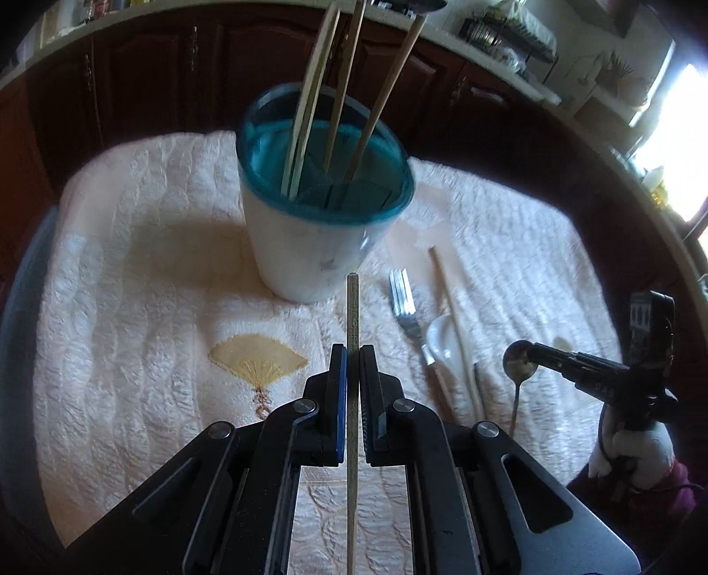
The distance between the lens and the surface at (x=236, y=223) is 24.2 centimetres.
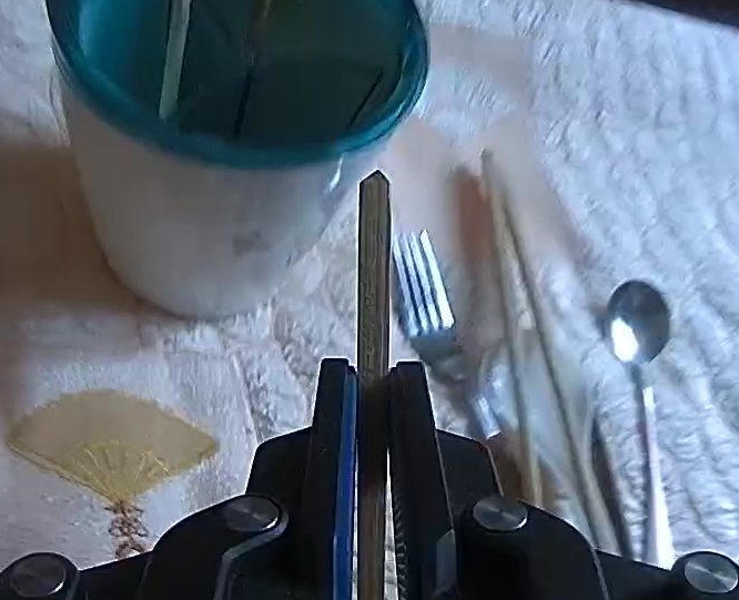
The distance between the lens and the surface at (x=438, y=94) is 35.3 centimetres.
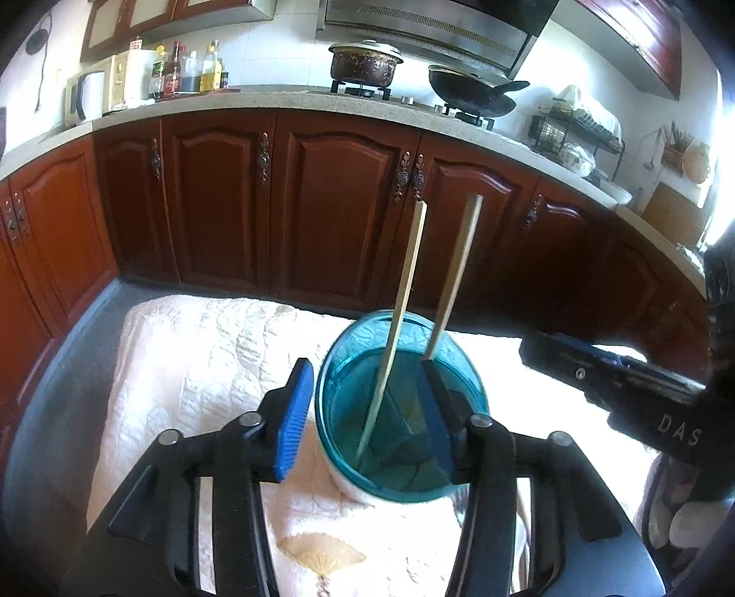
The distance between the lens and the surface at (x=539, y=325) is 111.1 centimetres.
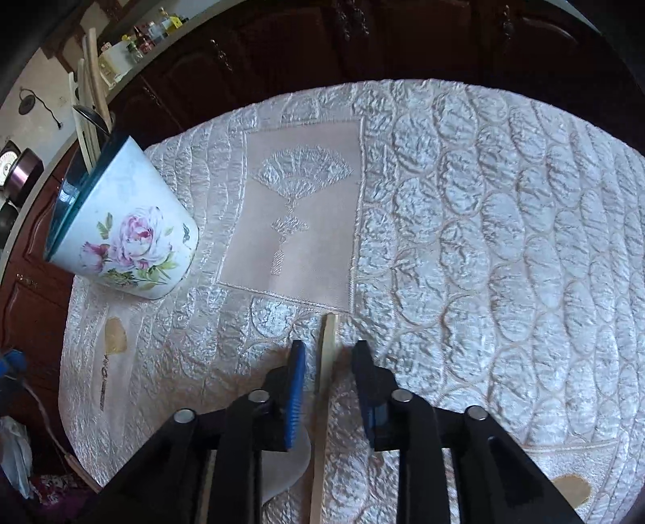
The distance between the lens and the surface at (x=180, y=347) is 15.8 centimetres.
